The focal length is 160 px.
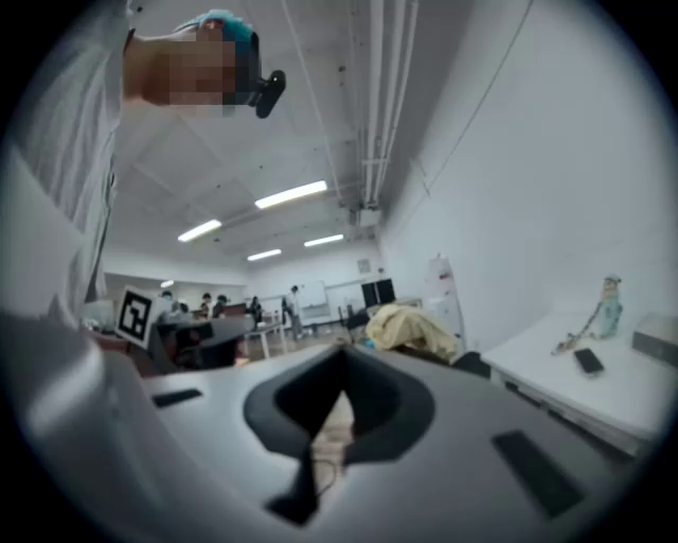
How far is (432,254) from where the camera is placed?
204.5 cm

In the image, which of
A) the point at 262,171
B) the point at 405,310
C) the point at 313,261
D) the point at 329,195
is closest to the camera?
the point at 405,310

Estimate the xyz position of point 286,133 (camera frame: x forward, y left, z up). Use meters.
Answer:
(2.046, 0.912, 2.160)

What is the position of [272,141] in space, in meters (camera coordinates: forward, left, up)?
(2.132, 1.175, 2.095)

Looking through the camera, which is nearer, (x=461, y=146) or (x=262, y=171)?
(x=461, y=146)

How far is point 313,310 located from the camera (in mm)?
5805

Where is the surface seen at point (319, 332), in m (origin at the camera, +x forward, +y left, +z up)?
(5.092, 0.794, -2.205)

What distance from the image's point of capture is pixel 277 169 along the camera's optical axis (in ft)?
9.006

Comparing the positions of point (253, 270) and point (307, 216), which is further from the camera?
point (253, 270)

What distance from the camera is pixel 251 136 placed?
191.1 centimetres

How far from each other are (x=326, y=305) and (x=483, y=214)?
5.443 m

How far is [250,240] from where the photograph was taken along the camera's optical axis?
520.0 cm

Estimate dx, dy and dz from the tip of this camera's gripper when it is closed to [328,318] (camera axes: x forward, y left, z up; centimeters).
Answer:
(564.7, 51.9, -187.9)

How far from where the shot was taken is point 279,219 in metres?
4.372

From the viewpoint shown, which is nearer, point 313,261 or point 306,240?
point 306,240

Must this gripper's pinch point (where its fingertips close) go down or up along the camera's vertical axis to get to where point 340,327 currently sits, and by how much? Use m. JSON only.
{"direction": "down", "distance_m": 2.014}

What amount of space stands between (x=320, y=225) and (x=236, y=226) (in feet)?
8.537

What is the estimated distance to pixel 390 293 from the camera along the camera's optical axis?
3142 mm

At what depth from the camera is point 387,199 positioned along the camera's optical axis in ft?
11.824

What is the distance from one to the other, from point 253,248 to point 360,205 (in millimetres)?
4157

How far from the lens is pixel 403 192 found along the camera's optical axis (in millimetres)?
2566

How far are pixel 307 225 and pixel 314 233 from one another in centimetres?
37.4

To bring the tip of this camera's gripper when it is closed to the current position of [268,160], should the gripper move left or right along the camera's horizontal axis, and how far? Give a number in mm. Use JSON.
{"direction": "left", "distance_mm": 1384}

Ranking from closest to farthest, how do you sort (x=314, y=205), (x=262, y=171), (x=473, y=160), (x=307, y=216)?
(x=473, y=160) < (x=262, y=171) < (x=314, y=205) < (x=307, y=216)

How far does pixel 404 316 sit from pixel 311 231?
16.754 ft

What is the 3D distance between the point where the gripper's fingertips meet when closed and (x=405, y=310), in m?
0.596

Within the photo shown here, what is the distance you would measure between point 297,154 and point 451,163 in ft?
8.387
